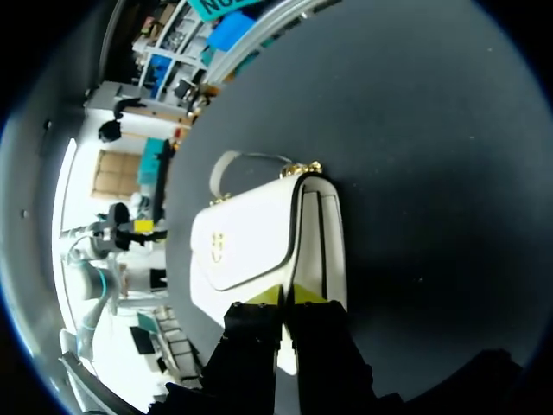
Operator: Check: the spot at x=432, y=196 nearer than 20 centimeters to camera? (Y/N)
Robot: Y.
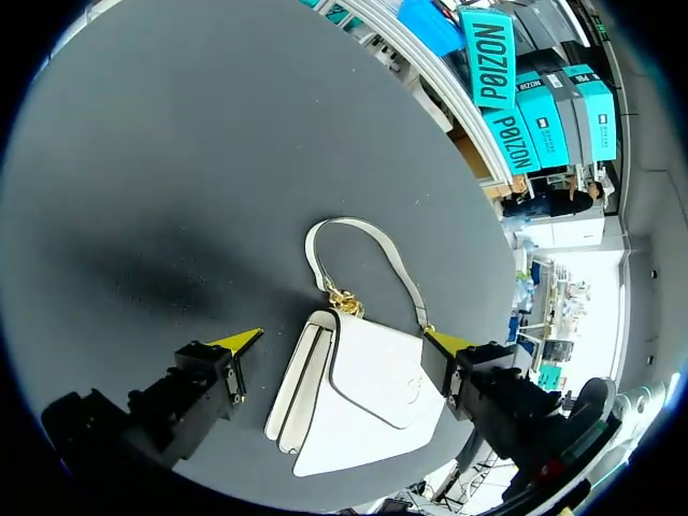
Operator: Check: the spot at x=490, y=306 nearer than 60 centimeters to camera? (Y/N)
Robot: Y.
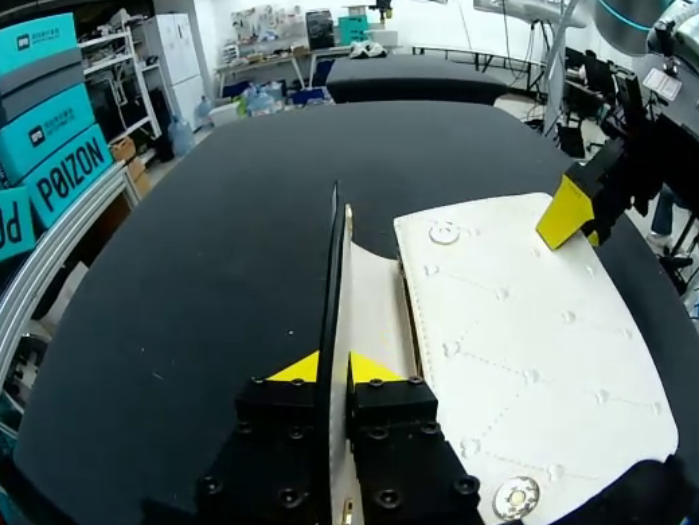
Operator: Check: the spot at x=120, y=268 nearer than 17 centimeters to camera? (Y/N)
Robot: N.
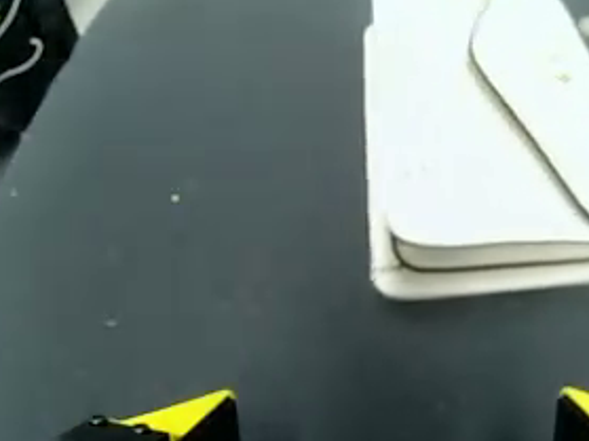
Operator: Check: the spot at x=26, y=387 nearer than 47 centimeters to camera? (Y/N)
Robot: Y.
